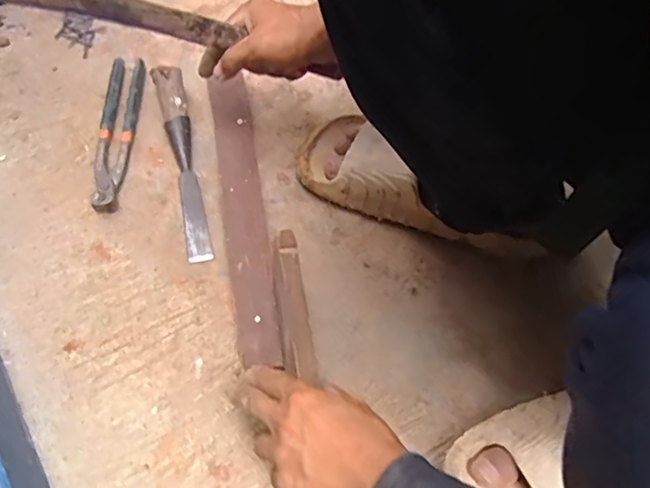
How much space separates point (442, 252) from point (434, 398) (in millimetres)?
165

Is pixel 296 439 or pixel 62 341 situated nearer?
pixel 296 439

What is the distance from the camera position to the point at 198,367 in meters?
0.568

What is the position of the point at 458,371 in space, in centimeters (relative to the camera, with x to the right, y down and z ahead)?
(13.0, 12.9, 59.6)

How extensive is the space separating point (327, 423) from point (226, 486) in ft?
0.556

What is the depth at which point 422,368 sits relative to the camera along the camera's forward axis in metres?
0.595

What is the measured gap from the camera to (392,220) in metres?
0.670

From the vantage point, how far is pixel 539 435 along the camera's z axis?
20.81 inches

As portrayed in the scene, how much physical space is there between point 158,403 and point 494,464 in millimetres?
316

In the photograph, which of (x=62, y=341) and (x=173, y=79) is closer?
(x=62, y=341)

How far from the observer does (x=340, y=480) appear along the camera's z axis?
1.294 ft

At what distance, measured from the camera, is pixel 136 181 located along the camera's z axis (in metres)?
0.655

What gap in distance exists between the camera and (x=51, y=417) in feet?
1.709

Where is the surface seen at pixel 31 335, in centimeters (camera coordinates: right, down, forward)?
(-30.8, 9.6, 55.7)

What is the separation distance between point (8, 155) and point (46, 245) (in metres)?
0.139

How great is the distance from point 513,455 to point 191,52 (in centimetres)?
60.4

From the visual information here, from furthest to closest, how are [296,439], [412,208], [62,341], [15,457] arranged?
[412,208] → [62,341] → [15,457] → [296,439]

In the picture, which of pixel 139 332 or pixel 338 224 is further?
pixel 338 224

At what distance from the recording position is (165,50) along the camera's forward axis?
738 millimetres

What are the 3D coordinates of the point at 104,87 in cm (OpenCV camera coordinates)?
(-28.7, -20.3, 70.9)

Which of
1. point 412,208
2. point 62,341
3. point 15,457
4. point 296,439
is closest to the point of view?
point 296,439

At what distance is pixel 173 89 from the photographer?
0.682 meters

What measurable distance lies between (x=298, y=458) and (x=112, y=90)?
0.506m
